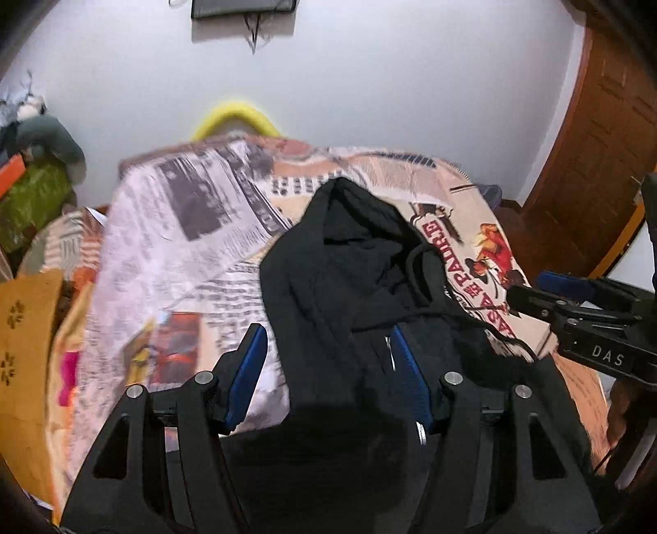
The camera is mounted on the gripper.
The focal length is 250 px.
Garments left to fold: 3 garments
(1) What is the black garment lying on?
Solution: The newspaper-print fabric.
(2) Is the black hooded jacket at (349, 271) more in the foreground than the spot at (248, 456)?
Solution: no
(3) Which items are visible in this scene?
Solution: A black hooded garment, a printed fabric, a curved yellow object, a brown door, a white wall and black gripper jaws with blue pads are visible.
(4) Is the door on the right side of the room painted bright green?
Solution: No, the door on the right is brown.
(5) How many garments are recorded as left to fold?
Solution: 3 garments.
